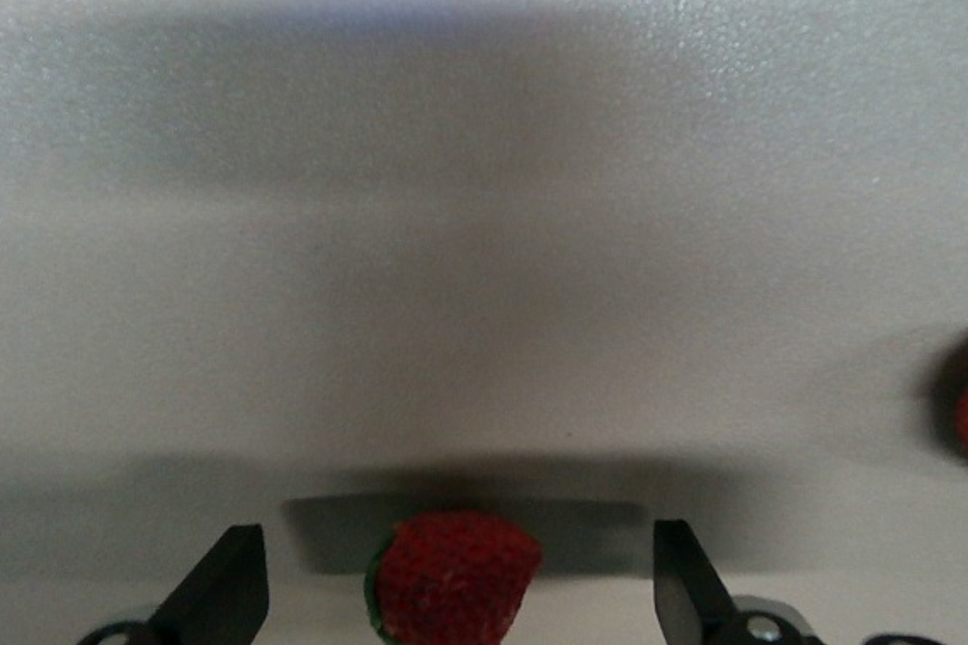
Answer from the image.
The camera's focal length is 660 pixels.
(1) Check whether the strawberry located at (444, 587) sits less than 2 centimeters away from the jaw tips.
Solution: No
